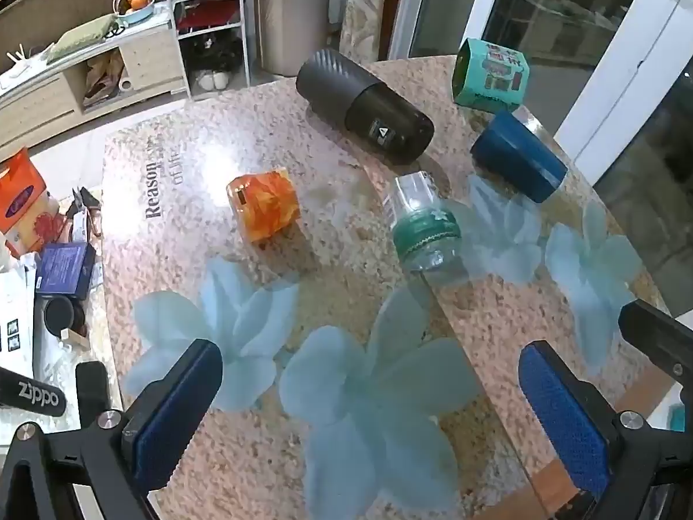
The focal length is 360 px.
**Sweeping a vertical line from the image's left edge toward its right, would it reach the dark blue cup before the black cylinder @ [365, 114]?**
no

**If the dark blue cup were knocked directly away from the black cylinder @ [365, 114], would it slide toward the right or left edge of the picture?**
right

